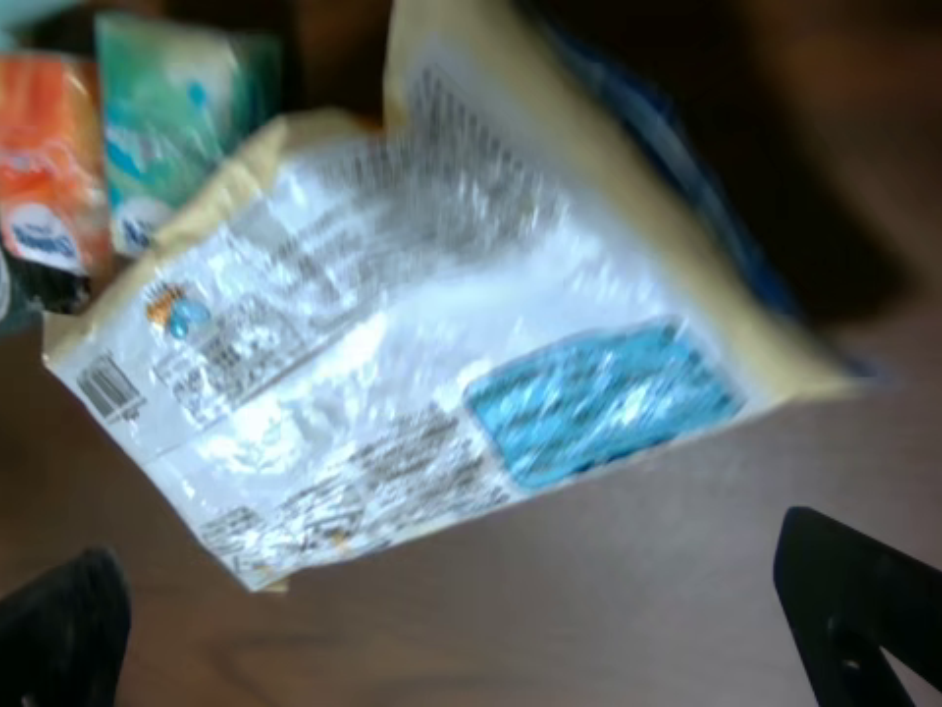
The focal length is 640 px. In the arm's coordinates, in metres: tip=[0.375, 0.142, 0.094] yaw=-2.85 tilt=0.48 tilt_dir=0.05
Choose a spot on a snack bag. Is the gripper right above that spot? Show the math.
Snack bag: at (34, 89)
Where the gripper would land: (596, 373)
Offset right in the image ≈ -0.181 m
Offset up in the image ≈ 0.080 m
Image right, in the arm's axes = (cos(yaw), sin(yaw)) = (cos(-2.85), sin(-2.85)) = (-0.958, -0.287)
Image up, in the arm's axes = (-sin(yaw), cos(yaw)) = (0.287, -0.958)
Move = offset right × image right + offset up × image up = -0.181 × (-0.958, -0.287) + 0.080 × (0.287, -0.958) = (0.196, -0.025) m
New position = tip + move = (0.375, 0.142) + (0.196, -0.025) = (0.571, 0.117) m
Length of the move = √(0.196² + (-0.025)²) = 0.198 m
Lined up (within 0.02 m)? 0.198 ≥ 0.02, so no
